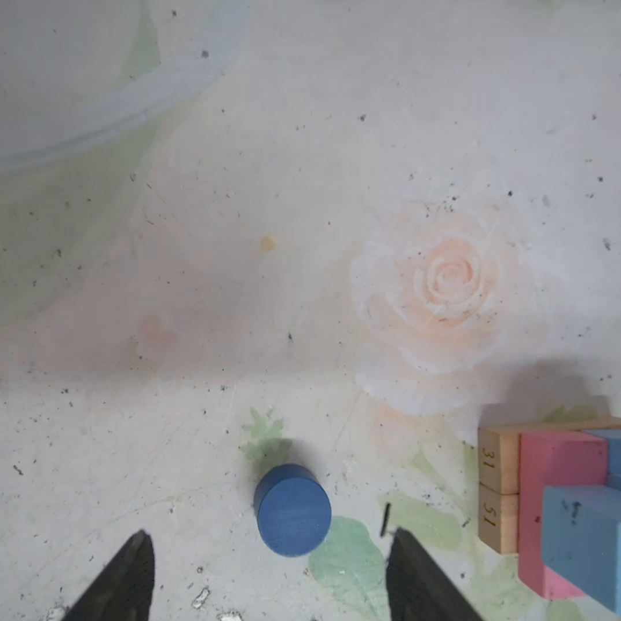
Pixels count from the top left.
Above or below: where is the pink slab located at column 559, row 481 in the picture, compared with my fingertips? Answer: Above.
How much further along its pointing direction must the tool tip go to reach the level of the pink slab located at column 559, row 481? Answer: 5 cm.
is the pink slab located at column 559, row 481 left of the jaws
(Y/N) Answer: N.
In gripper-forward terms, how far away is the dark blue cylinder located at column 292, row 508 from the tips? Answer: 5 cm.
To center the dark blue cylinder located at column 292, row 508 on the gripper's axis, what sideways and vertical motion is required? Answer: Right by 1 cm, down by 4 cm.
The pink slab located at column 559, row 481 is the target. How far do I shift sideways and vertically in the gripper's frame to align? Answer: Right by 12 cm, down by 3 cm.
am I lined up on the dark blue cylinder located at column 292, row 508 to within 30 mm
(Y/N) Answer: N.
